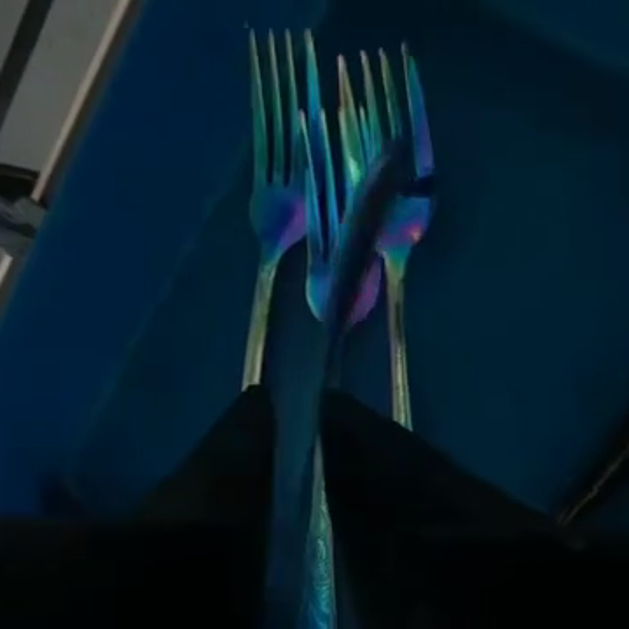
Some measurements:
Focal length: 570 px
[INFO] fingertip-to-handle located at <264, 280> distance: 9.3cm
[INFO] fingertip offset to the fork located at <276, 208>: Left 0.5cm / up 2.7cm / forward 8.8cm
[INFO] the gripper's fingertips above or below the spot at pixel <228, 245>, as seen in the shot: Below
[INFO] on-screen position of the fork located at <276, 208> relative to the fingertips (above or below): Above
